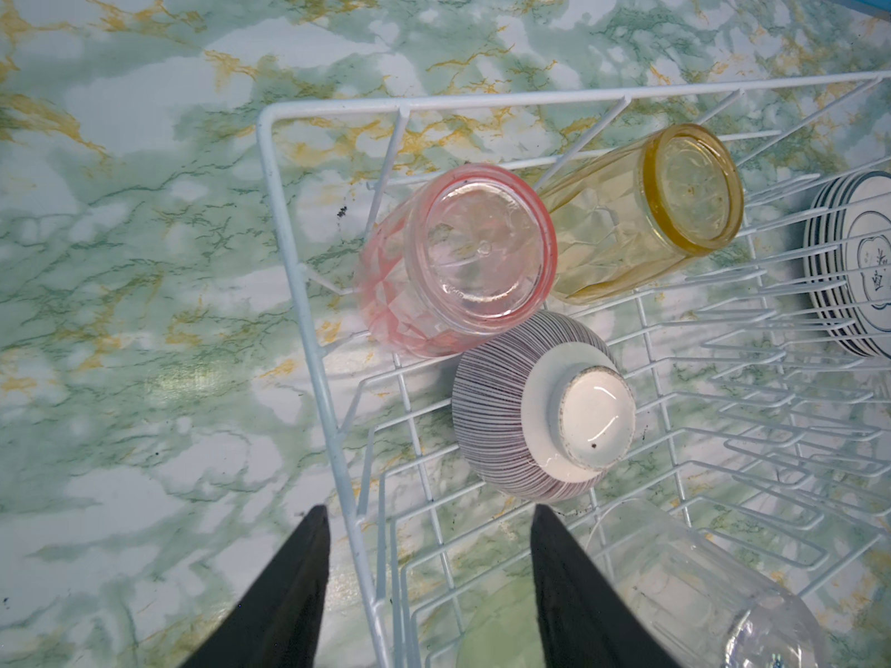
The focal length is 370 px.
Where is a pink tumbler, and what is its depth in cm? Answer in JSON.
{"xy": [459, 258], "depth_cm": 14.2}
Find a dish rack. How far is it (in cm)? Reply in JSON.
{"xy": [786, 451], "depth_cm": 33.8}
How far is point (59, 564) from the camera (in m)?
0.183
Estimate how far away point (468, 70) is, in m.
0.279
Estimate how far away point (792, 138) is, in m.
0.406
